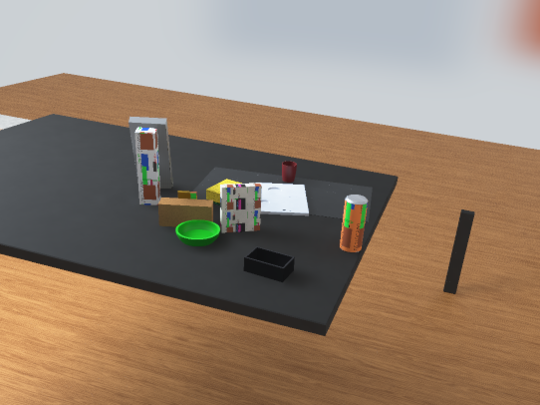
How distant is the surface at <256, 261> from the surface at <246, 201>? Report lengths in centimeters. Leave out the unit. 21
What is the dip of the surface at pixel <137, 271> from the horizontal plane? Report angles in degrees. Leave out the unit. 1
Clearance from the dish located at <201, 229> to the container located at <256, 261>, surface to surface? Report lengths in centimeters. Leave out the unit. 12
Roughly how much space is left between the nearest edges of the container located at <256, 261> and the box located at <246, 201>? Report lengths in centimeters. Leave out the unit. 14
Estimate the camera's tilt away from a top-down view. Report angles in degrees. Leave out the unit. 66
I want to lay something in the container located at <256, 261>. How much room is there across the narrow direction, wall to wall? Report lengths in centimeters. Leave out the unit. 5
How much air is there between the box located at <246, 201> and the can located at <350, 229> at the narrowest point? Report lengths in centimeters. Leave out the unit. 21
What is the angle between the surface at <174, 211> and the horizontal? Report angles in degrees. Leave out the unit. 90
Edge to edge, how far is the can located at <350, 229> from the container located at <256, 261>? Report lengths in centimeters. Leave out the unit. 15
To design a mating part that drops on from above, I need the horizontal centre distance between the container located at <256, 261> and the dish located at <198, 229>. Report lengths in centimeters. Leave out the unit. 22
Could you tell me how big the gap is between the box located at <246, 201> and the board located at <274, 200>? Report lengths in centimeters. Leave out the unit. 8
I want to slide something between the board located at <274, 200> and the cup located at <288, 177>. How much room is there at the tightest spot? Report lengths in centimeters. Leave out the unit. 3
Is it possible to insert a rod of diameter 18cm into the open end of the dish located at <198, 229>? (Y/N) N
